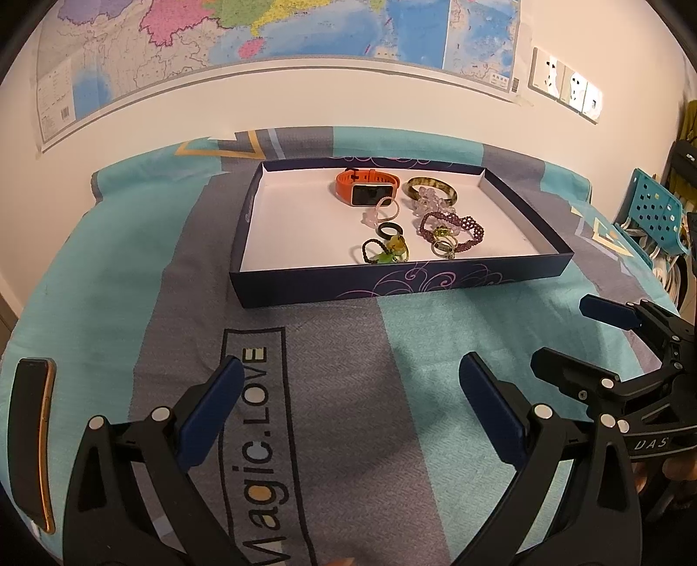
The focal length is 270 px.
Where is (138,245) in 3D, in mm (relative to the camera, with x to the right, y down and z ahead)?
(-215, -36, 207)

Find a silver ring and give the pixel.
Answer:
(442,248)

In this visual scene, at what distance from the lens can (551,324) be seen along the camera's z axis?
17.3cm

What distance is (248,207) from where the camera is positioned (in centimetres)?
20.8

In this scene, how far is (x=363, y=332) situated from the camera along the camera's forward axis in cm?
16.4

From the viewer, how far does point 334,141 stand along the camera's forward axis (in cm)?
34.4

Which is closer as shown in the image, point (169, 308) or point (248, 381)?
point (248, 381)

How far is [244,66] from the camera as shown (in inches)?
10.12

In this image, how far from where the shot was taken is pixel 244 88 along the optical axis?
0.281 m

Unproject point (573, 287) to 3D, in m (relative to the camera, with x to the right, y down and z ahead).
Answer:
(0.229, 0.007, 0.205)

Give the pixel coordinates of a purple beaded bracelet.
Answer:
(453, 226)

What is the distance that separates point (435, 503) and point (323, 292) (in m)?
0.140

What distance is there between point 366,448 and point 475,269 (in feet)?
0.453

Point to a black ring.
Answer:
[389,228]

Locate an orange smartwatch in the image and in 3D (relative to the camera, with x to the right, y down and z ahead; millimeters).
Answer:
(366, 187), at (15, -89, 247)

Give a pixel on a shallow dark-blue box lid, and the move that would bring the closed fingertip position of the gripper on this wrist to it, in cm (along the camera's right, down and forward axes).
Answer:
(404, 285), offset (3.7, -3.2, 4.8)

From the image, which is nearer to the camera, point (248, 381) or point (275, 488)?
point (275, 488)

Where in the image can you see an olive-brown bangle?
(431,188)

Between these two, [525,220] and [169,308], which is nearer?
[169,308]

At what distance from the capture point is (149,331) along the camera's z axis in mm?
145

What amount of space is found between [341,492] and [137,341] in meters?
0.159

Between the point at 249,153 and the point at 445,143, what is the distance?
11.76 inches

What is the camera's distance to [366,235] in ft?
0.750
